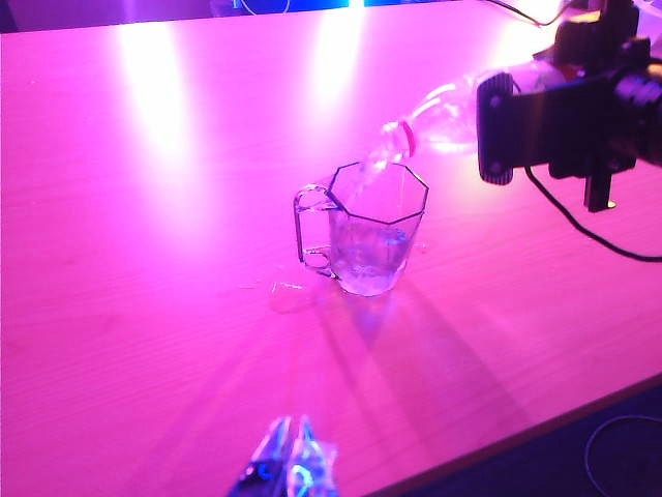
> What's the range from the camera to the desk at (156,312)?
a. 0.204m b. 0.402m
b
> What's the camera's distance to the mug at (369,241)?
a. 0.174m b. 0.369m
b
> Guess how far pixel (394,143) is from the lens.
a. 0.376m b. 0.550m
a
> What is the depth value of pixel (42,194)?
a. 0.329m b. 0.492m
b
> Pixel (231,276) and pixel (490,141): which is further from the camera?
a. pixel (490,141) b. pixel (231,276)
b
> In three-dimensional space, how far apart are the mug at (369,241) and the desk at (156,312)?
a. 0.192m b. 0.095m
a
